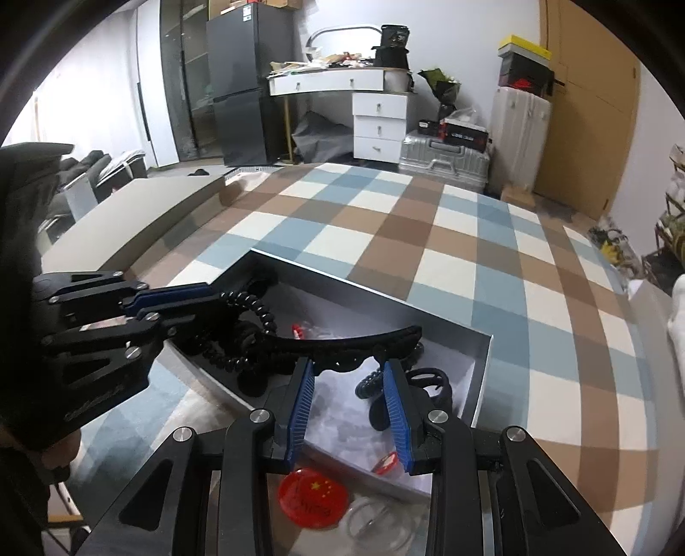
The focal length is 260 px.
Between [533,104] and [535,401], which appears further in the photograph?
[533,104]

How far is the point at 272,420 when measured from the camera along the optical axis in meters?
0.07

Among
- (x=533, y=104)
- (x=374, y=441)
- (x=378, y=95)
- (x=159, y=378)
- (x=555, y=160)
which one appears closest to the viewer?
(x=374, y=441)

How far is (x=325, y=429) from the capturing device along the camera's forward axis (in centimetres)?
15.8

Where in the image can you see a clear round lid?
(377, 524)

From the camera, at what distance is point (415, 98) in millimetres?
1309

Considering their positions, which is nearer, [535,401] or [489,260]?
[535,401]

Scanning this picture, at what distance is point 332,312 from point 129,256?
0.976 ft

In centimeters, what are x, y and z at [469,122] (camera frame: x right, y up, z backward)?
(71.0, 104.8, -121.0)

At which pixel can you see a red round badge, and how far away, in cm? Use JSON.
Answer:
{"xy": [311, 494], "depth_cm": 12.2}

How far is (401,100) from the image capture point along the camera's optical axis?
1186mm

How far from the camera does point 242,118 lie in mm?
1537

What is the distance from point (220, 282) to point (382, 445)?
15.6 centimetres

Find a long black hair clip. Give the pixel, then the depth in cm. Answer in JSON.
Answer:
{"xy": [343, 344], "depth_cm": 12.7}

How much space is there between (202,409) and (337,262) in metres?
0.20

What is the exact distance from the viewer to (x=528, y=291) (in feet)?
0.82

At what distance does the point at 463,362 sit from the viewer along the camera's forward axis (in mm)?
151

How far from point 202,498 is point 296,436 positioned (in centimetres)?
3.8

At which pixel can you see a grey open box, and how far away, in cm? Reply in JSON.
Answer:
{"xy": [482, 372], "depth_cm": 13.1}

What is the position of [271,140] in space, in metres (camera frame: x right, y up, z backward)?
(-0.600, 1.198, -1.689)

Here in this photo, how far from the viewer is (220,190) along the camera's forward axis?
37.9cm
